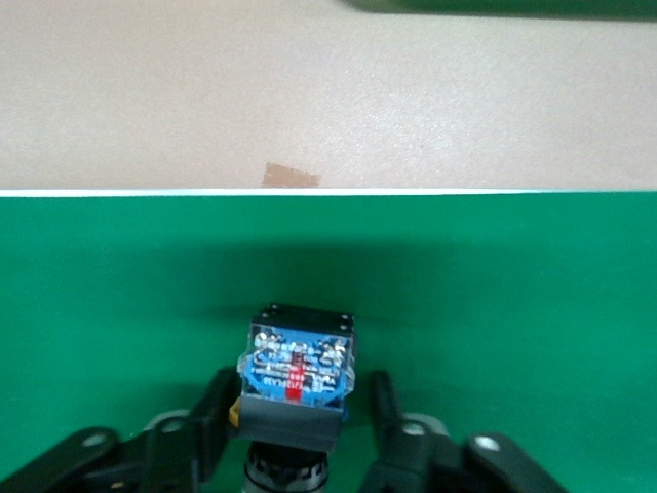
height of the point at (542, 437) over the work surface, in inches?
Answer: 0.0
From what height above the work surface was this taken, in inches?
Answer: 5.5
